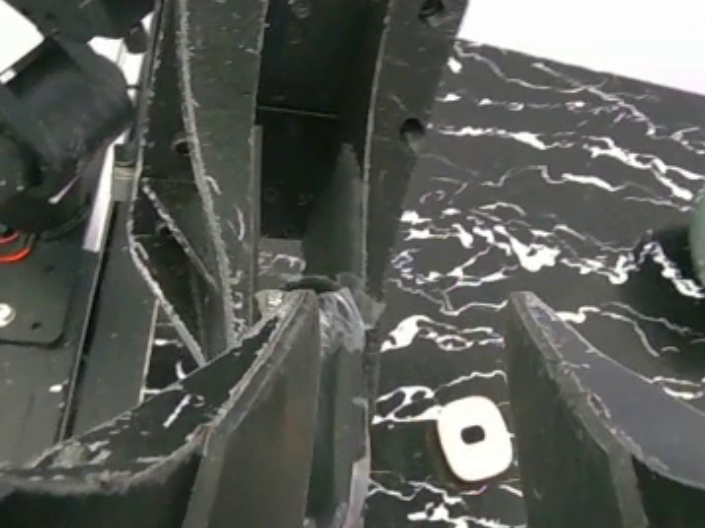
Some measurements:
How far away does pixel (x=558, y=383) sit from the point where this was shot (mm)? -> 95 millimetres.
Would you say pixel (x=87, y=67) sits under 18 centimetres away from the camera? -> no
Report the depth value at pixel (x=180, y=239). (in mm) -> Approximately 214 millimetres.
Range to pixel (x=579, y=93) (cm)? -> Roughly 74.5 centimetres from the viewpoint.
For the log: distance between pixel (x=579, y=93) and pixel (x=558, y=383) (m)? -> I get 0.705 metres.
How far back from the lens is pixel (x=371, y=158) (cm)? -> Somewhere near 20.2 centimetres.
